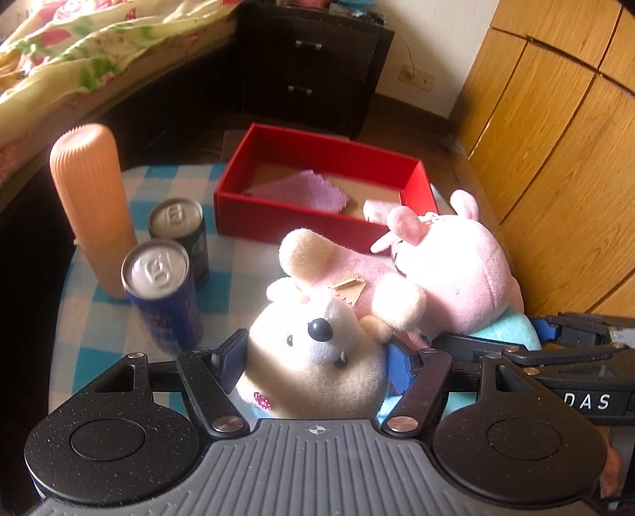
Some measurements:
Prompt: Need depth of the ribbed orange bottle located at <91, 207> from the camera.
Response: Approximately 0.176m

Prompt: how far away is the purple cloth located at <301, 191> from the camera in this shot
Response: Approximately 0.425m

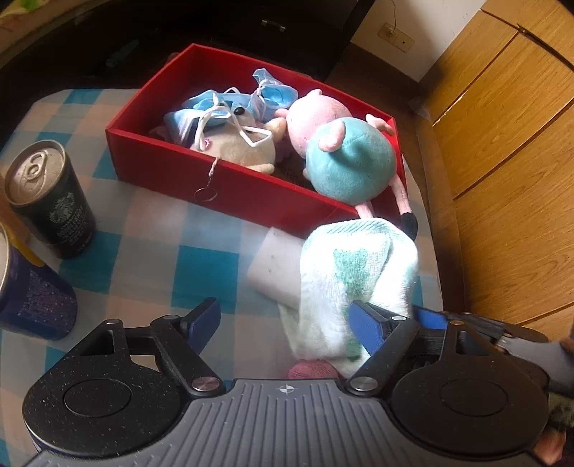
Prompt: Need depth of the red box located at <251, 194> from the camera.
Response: Approximately 0.216m

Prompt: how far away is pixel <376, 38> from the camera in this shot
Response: Approximately 0.959m

